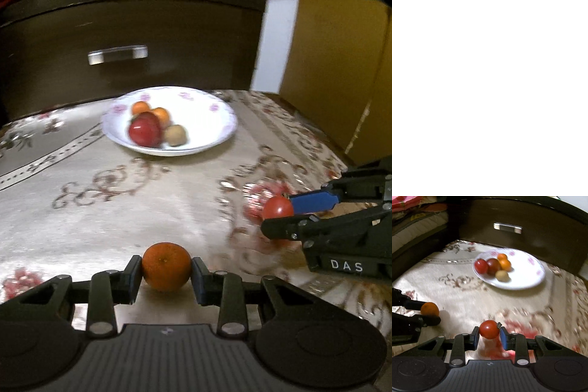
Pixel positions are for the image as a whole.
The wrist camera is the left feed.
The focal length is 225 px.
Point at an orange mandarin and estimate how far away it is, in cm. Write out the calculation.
Position in the image: (166, 265)
Endpoints: (166, 242), (167, 292)
Size in the image = sqrt((167 - 166)^2 + (292 - 242)^2) = 50 px
Physical size ≈ 3.2 cm
Depth = focal length * physical size / size in the image = 225 * 3.2 / 50 = 14.4 cm
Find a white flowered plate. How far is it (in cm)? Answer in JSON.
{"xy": [203, 120], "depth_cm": 30.6}
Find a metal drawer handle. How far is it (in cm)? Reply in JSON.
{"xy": [118, 55], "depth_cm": 28.5}
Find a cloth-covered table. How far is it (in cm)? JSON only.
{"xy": [104, 211], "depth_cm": 21.6}
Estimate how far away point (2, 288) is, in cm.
15.4
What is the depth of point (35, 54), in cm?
24.9
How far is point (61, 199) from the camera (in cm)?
22.5
